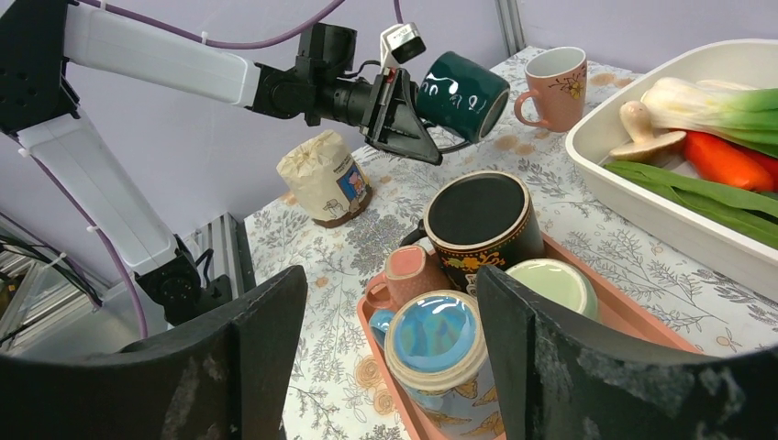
Is the width of the green mug located at (462,92) greater than 5cm? Format: JSON Answer: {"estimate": true}
Should the tray located at (625,316) go left or right if it is to be horizontally centred in this photo? Format: JSON Answer: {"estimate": "left"}
Where the tray located at (625,316) is the reference, is the blue mug located at (427,336) right or left of it in the photo? Format: JSON Answer: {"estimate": "left"}
In this image, would the tray located at (625,316) be right or left of the green mug located at (462,92)? Format: JSON Answer: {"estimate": "right"}
